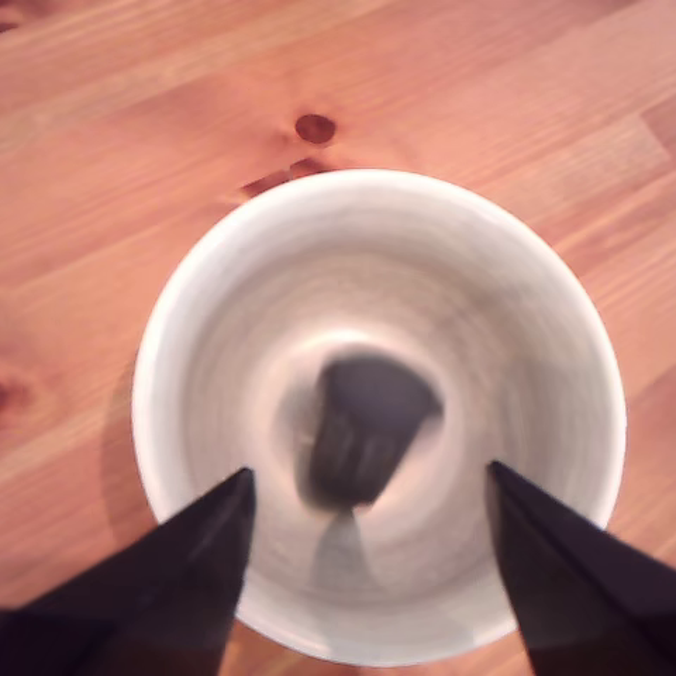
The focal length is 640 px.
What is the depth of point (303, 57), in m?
0.26
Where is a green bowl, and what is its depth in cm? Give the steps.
Position in the image: (190, 331)
Edges: (242, 622), (511, 216)
Size in pixels = √((511 - 242)² + (622 - 216)²) = 487 px
Real size ≈ 12.3 cm
Distance from the camera = focal length × real size / size in pixels = 640 × 12.3 / 487 = 16.2 cm
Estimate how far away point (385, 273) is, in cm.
20.5
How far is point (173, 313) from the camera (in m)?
0.15
